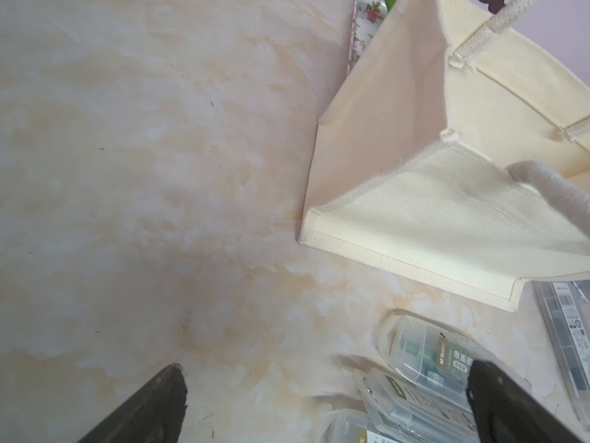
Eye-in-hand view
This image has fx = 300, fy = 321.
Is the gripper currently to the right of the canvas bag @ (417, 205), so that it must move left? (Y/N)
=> N
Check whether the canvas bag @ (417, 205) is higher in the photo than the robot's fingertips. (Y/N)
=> Y
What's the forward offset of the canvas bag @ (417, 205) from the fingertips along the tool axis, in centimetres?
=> 10.7
